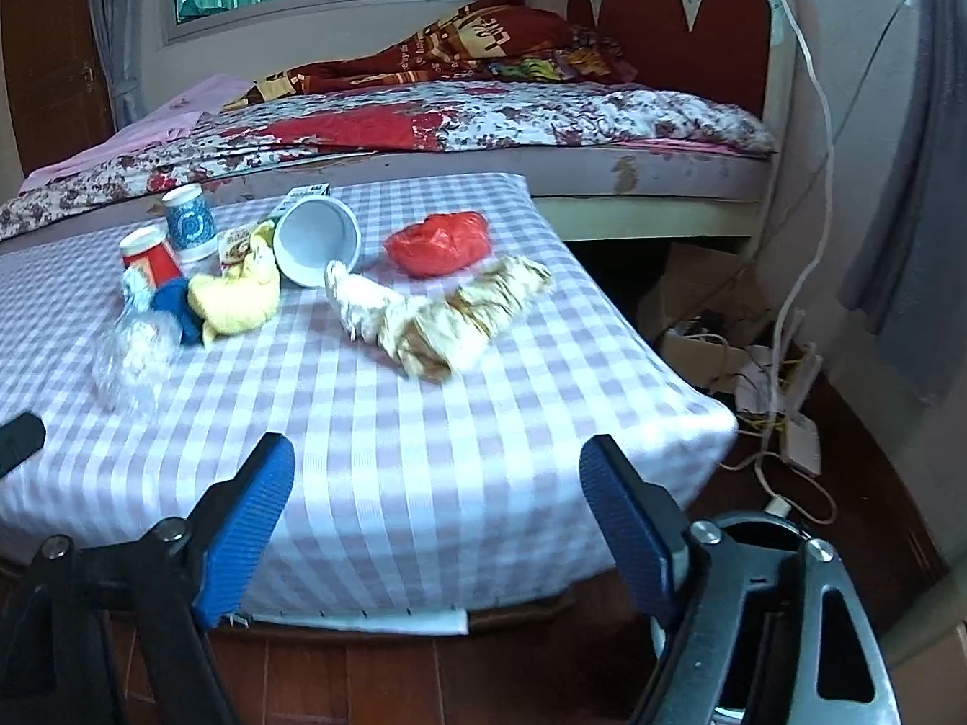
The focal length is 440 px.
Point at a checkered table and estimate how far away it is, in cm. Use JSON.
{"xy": [430, 445], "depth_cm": 24.8}
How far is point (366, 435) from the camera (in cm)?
25.7
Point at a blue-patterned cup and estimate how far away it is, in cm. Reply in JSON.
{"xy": [189, 221], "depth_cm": 46.6}
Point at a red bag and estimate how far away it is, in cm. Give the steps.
Pixel: (439, 252)
Edges: (388, 257), (488, 232)
Size in pixels = sqrt((488 - 388)**2 + (257 - 232)**2) = 103 px
Actual size ~ 9.4 cm
Depth = focal length * actual size / size in pixels = 440 * 9.4 / 103 = 40.2 cm
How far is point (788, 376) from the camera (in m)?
0.77
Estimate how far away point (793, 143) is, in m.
0.71
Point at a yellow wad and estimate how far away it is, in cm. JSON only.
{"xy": [235, 296], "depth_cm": 33.4}
